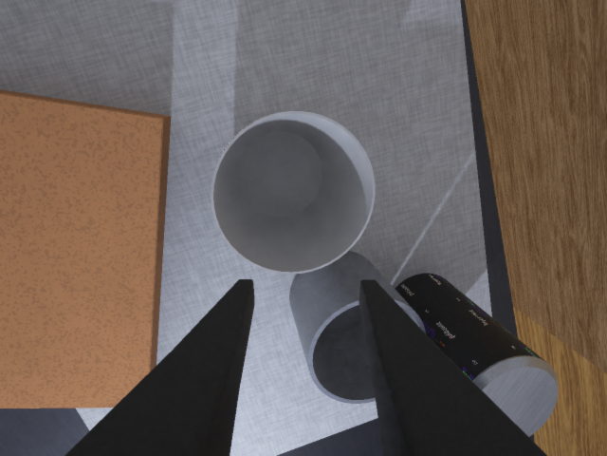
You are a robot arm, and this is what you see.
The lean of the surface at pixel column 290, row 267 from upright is 4°.
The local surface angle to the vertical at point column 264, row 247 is 9°.
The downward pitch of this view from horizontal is 69°.
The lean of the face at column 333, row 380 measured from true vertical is 0°.
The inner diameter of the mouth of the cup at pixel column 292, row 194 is 9 cm.
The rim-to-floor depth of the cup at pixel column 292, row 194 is 7 cm.
